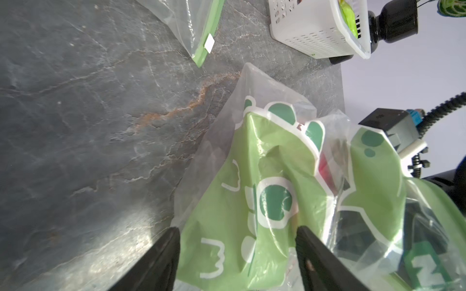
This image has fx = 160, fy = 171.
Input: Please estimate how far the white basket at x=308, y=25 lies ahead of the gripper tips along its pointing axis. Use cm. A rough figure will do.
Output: Approx. 22 centimetres.
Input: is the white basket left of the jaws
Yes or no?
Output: No.
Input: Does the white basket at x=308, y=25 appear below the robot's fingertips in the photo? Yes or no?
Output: No.
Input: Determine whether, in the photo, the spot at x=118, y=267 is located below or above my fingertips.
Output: Below.
